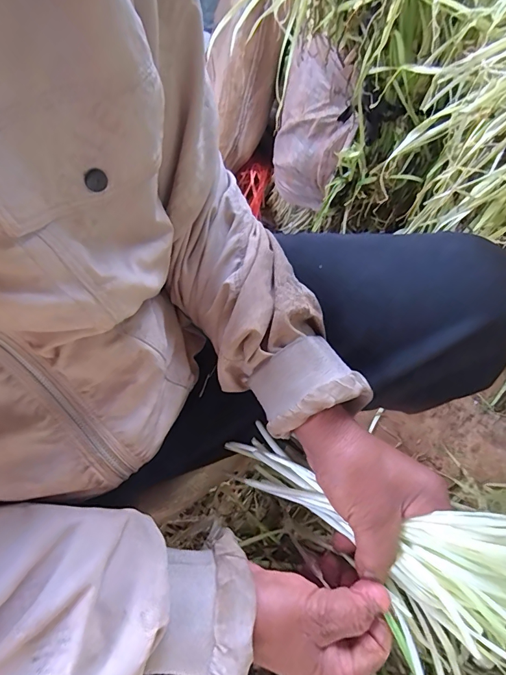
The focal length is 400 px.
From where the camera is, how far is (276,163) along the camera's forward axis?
2.796ft

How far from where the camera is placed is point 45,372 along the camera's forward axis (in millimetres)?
275

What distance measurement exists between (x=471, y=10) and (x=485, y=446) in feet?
2.17

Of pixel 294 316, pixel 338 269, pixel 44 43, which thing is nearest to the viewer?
pixel 44 43

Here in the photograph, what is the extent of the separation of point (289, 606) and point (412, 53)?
26.24 inches

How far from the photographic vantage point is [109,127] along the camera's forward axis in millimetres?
203

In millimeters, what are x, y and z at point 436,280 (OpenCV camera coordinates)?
(150, -46, 327)

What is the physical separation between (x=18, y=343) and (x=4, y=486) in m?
0.09

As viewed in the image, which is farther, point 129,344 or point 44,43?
point 129,344

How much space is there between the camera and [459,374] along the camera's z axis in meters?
0.34

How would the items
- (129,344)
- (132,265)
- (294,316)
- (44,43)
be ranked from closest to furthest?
(44,43), (132,265), (129,344), (294,316)

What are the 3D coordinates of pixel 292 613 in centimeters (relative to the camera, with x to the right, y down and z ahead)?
(2.6, 18.6, 26.9)

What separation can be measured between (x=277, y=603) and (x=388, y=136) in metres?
0.66

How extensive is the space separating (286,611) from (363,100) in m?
0.64

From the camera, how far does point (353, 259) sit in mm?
359

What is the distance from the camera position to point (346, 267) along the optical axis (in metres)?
0.36

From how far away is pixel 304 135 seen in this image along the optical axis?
723 mm

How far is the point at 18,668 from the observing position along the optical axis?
0.24 meters

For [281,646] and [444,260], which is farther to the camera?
[444,260]

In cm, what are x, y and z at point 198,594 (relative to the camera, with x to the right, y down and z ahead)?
(-3.6, 17.1, 26.6)

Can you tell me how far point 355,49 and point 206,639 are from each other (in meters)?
0.70

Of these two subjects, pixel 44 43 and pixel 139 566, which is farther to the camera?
pixel 139 566

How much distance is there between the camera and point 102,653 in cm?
24.3
